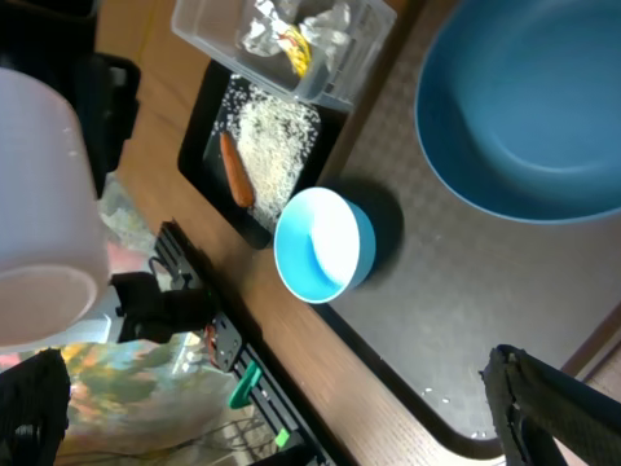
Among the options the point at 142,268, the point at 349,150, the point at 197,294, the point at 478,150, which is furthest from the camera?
the point at 142,268

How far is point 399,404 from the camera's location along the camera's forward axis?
404 millimetres

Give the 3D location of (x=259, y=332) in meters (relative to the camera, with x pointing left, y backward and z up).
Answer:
(0.070, -0.569, -0.135)

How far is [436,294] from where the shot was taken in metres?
0.399

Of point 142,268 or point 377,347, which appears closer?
point 377,347

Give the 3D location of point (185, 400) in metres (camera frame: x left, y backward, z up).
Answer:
(0.536, -1.756, -0.719)

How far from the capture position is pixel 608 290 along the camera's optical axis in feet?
1.030

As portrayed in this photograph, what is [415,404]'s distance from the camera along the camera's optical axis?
0.405 m

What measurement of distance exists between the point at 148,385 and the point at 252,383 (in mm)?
1236

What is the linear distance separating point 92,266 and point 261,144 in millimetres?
458

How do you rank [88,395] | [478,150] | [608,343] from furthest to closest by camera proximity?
[88,395] > [478,150] > [608,343]

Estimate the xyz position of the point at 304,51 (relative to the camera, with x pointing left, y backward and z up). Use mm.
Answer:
(7, -483, 209)

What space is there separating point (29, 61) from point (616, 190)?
0.360 metres

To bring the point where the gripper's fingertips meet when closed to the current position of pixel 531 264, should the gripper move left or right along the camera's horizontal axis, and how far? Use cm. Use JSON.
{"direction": "right", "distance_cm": 18.2}

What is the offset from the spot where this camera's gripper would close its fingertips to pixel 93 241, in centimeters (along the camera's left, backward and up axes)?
(6.5, -4.3, 3.1)

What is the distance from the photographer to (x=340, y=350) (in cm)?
47.5

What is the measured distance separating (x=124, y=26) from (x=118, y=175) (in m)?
0.322

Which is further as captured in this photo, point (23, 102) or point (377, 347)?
point (377, 347)

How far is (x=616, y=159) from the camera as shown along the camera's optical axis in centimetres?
31.1

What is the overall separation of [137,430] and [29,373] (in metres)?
1.878

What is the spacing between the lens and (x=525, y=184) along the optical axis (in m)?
0.346

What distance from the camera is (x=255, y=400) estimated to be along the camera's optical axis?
1.775ft

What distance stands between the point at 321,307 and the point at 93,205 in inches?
14.23

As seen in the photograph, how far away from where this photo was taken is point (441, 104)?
373mm

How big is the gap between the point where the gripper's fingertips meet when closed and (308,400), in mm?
442

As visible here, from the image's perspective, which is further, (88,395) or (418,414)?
(88,395)

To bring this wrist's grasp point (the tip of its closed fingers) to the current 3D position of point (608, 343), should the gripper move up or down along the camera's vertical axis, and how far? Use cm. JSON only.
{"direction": "down", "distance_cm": 4.2}
